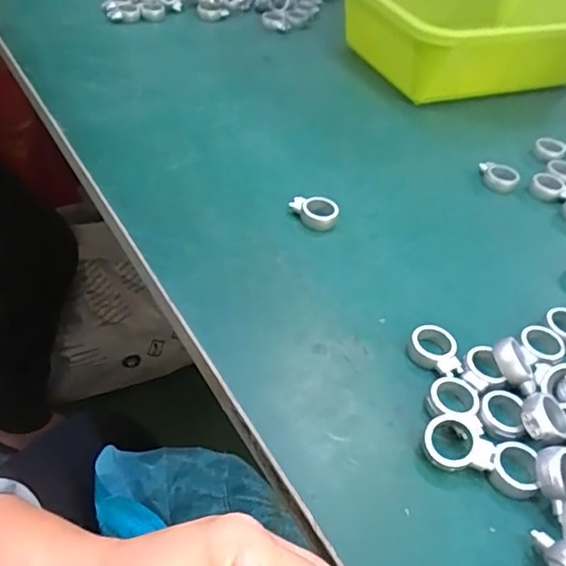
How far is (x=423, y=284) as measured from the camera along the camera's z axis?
0.37 meters

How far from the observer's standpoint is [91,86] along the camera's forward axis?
0.49 m

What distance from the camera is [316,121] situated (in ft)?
1.67

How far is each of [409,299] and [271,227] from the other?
0.10m

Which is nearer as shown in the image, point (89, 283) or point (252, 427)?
point (252, 427)

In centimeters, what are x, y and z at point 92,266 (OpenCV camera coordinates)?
(-30.1, -2.5, 88.6)

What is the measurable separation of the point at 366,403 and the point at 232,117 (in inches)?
11.80

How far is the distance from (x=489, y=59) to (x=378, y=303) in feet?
0.98

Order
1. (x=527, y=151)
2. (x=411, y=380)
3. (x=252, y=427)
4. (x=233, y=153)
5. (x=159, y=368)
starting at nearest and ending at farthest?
(x=252, y=427)
(x=411, y=380)
(x=233, y=153)
(x=527, y=151)
(x=159, y=368)

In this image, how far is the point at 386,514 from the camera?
251 mm

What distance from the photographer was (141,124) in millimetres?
461

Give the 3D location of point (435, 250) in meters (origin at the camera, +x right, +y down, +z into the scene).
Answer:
(0.105, -0.022, 0.396)

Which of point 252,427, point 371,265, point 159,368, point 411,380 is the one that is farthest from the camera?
point 159,368

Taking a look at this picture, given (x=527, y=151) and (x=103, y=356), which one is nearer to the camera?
(x=527, y=151)

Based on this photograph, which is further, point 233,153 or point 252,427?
point 233,153

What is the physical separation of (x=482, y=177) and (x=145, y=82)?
0.985ft

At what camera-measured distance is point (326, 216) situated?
39.4cm

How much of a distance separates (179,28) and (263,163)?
257mm

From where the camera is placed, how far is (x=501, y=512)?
0.26m

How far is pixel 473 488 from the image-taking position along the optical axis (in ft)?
0.88

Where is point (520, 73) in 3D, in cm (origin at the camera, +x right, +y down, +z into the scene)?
(22.4, -19.7, 55.7)

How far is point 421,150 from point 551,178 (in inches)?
4.17

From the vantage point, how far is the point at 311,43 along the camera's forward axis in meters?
0.63
